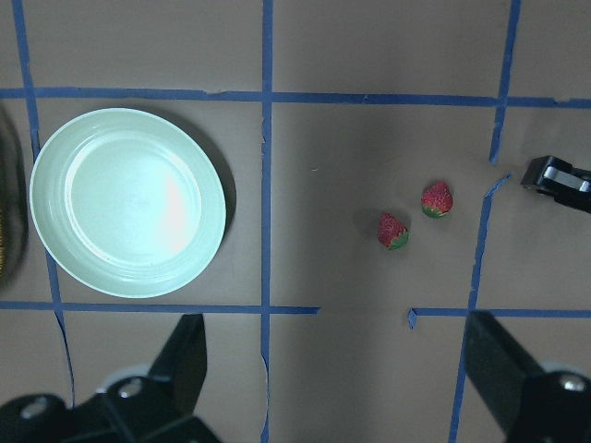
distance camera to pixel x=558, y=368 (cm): 52
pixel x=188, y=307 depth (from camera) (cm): 49
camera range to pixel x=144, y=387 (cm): 10
